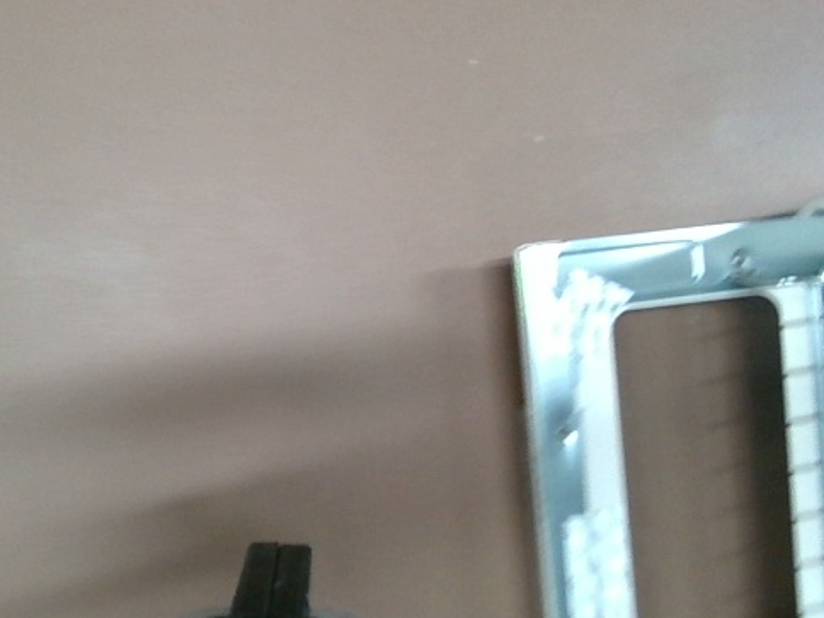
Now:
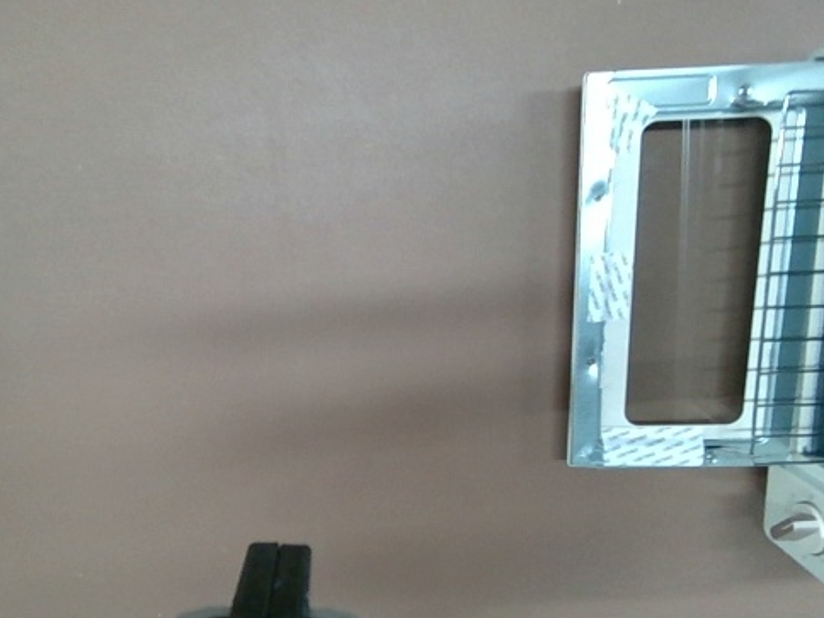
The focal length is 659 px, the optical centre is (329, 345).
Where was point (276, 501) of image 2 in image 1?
out of view
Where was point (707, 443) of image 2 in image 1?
out of view
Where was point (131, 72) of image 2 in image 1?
out of view
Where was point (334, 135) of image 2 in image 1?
[123, 364]
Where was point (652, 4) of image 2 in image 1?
[582, 142]
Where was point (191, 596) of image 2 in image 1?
out of view
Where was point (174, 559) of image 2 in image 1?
out of view
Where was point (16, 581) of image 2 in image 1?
out of view
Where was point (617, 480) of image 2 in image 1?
out of view
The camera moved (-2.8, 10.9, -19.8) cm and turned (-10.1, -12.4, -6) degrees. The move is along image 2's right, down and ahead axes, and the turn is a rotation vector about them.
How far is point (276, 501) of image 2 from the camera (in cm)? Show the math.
In image 1: out of view, so can't triangulate
Depth by eye ≈ 55.8 cm
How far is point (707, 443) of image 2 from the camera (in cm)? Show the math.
In image 1: out of view, so can't triangulate
Depth by eye ≈ 49.9 cm
